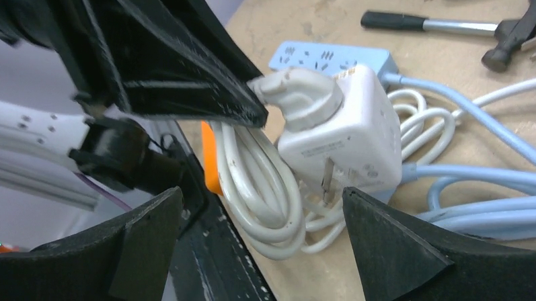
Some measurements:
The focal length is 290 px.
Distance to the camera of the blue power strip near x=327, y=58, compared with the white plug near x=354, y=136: farther.
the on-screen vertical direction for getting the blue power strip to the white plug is down
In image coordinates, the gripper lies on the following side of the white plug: left.
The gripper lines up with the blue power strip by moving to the right.
